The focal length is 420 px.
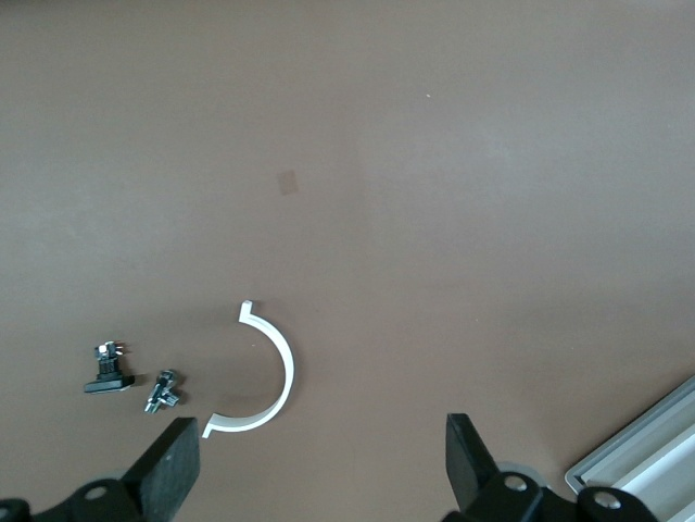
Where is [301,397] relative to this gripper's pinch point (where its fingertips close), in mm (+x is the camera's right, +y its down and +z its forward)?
(-58, 119, 415)

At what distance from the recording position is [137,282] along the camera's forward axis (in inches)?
21.98

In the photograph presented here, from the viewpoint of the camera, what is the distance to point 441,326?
1.876 ft

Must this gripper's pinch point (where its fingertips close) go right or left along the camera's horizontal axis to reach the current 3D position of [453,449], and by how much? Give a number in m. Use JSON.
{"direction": "right", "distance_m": 0.045}

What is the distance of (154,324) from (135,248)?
0.105m

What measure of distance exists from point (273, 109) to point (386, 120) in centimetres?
14.5

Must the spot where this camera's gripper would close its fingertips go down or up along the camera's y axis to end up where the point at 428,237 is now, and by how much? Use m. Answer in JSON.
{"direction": "up", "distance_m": 0.099}

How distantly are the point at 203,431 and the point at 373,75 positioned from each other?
527 millimetres

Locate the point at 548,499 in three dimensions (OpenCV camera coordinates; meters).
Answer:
(0.049, 0.058, 0.103)

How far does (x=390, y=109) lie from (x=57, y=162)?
1.431 feet

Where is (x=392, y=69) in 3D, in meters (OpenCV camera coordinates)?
(0.053, -0.250, 0.534)

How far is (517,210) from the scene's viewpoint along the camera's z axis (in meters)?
0.556

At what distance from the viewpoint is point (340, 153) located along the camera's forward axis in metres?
0.545

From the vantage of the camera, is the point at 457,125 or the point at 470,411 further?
the point at 470,411

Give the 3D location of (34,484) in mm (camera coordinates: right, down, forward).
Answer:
(-443, 306, 585)

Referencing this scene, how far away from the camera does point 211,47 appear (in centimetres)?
52.7

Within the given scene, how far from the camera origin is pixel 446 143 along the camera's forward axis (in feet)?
1.789

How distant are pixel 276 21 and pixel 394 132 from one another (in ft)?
0.665

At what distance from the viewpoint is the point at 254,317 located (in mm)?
559

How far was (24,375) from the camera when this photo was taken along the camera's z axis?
56.8 centimetres

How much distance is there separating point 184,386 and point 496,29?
0.624 meters

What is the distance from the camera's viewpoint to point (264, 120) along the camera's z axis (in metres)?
0.538

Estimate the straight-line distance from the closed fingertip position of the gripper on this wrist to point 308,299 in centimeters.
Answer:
40.3

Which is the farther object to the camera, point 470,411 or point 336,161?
point 470,411

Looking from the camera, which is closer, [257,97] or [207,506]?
[257,97]
